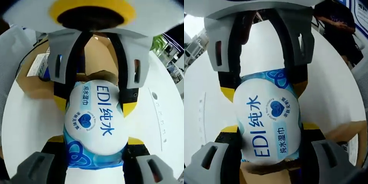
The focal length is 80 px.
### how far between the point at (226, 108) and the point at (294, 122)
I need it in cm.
Estimated: 21.2 cm.

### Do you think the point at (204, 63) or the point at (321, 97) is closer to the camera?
Closer: the point at (321, 97)

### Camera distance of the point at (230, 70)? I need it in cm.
It's 7.4 cm away.

